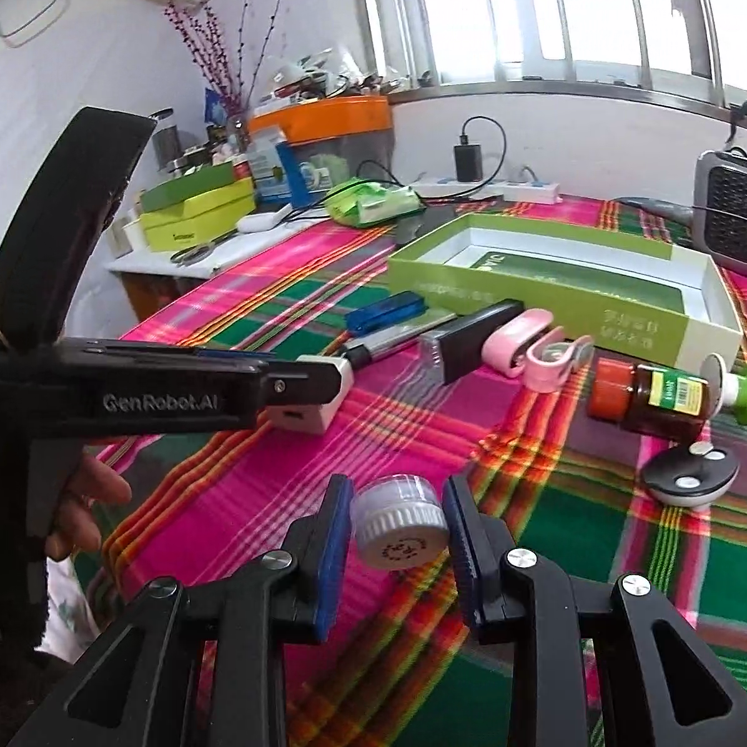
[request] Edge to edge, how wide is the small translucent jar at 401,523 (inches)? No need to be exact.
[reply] 1 in
